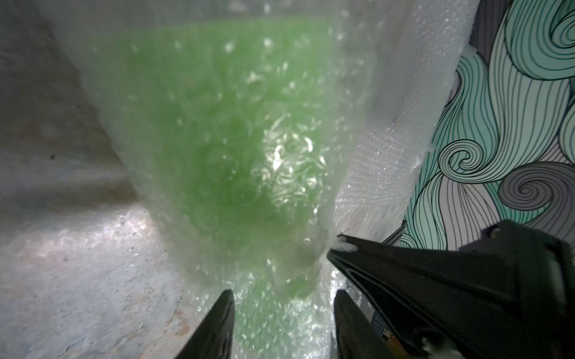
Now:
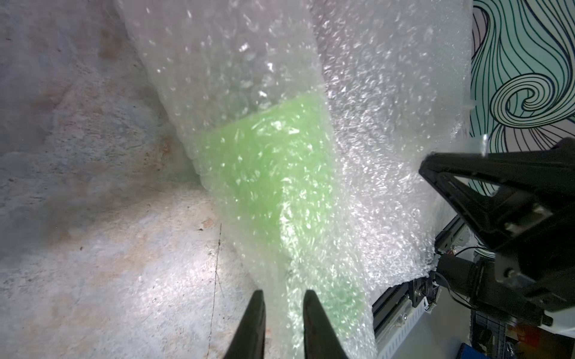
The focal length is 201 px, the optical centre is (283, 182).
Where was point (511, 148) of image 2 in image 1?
[441, 195]
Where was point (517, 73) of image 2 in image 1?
[465, 137]
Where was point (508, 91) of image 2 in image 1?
[454, 148]
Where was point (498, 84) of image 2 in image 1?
[450, 140]
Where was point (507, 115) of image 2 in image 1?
[448, 166]
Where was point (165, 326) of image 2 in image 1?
[132, 283]
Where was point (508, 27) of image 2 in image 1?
[470, 99]
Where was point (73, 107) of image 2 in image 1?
out of view
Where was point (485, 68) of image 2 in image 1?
[445, 123]
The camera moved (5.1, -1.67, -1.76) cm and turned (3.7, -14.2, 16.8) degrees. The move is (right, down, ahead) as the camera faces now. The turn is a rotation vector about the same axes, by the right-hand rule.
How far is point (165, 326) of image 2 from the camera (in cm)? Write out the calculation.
In image 1: (132, 283)
Lens distortion: small, but non-square pixels can throw off triangulation
Estimated depth ≈ 15.2 cm
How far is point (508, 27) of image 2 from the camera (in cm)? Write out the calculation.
In image 1: (470, 99)
Lens distortion: small, but non-square pixels can throw off triangulation
Estimated depth ≈ 46.2 cm
